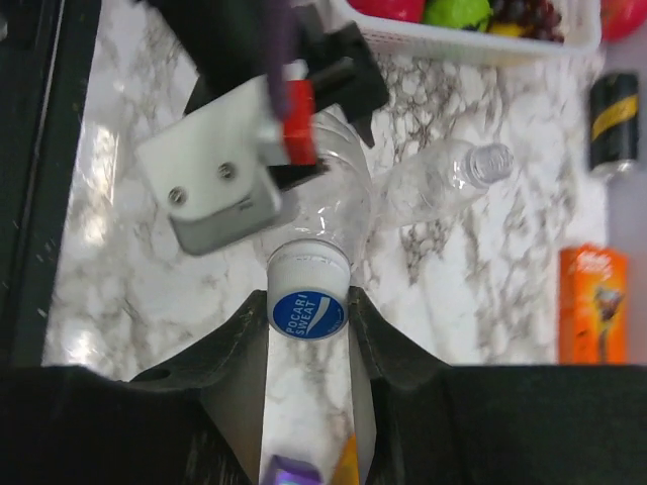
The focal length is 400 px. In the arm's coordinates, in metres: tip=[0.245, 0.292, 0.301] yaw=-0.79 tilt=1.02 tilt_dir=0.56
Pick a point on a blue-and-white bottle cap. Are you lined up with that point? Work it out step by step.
Blue-and-white bottle cap: pixel (308, 272)
Spot straight below the gripper: (231, 292)
Offset right in the image ≈ -0.004 m
Offset up in the image ≈ 0.008 m
Image right, in the arm's axes = (cos(yaw), sin(yaw)) = (cos(-0.79), sin(-0.79)) = (0.704, -0.710)
Image up, in the arm's axes = (-sin(yaw), cos(yaw)) = (0.710, 0.704)
Move = offset right * image right + offset up * image up = -0.004 * (0.704, -0.710) + 0.008 * (0.710, 0.704) = (0.003, 0.008) m
Target = tip + move = (0.245, 0.292) + (0.003, 0.008) = (0.248, 0.300) m
Distance to move = sqrt(0.003^2 + 0.008^2) = 0.009 m
Lined up (within 0.02 m)? 0.009 < 0.02, so yes
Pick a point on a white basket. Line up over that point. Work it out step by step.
White basket: pixel (387, 35)
Spot straight below the gripper: (231, 292)
Offset right in the image ≈ 0.152 m
Offset up in the image ≈ 0.273 m
Image right, in the arm's axes = (cos(yaw), sin(yaw)) = (cos(-0.79), sin(-0.79)) = (0.704, -0.710)
Image up, in the arm's axes = (-sin(yaw), cos(yaw)) = (0.710, 0.704)
Move = offset right * image right + offset up * image up = 0.152 * (0.704, -0.710) + 0.273 * (0.710, 0.704) = (0.301, 0.084) m
Target = tip + move = (0.245, 0.292) + (0.301, 0.084) = (0.546, 0.376) m
Distance to move = sqrt(0.301^2 + 0.084^2) = 0.313 m
Already lined up (within 0.02 m)? 0.313 >= 0.02, so no
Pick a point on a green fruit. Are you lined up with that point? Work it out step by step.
Green fruit: pixel (452, 17)
Spot straight below the gripper: (231, 292)
Offset right in the image ≈ 0.232 m
Offset up in the image ≈ 0.308 m
Image right, in the arm's axes = (cos(yaw), sin(yaw)) = (cos(-0.79), sin(-0.79)) = (0.704, -0.710)
Image up, in the arm's axes = (-sin(yaw), cos(yaw)) = (0.710, 0.704)
Move = offset right * image right + offset up * image up = 0.232 * (0.704, -0.710) + 0.308 * (0.710, 0.704) = (0.382, 0.052) m
Target = tip + move = (0.245, 0.292) + (0.382, 0.052) = (0.627, 0.344) m
Distance to move = sqrt(0.382^2 + 0.052^2) = 0.386 m
Lined up (within 0.02 m)? 0.386 >= 0.02, so no
